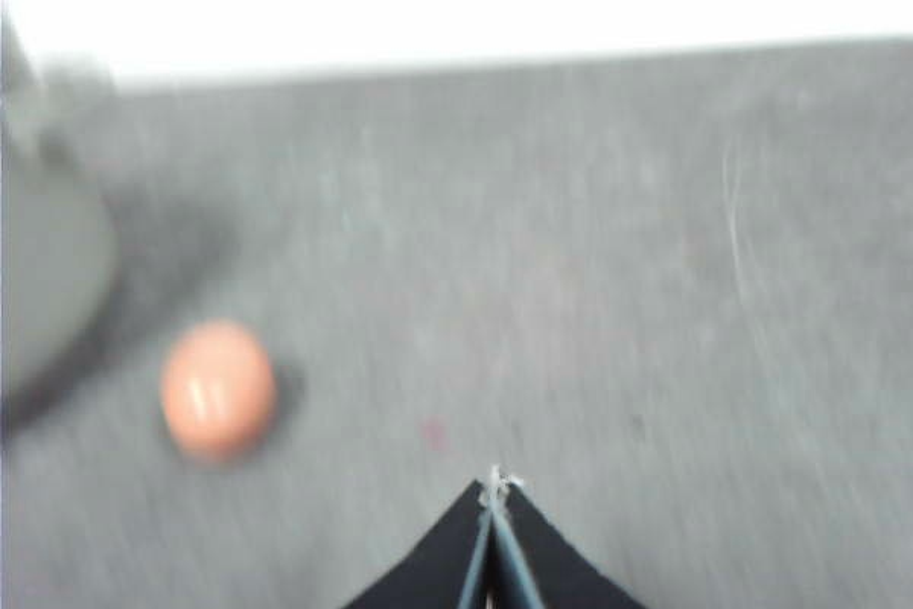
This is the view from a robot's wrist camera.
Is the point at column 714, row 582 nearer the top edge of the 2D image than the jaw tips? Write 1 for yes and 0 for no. 0
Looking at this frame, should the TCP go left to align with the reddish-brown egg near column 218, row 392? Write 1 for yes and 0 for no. 1
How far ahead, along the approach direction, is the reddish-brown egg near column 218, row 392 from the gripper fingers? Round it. approximately 6 inches
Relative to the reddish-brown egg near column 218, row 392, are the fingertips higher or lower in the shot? lower
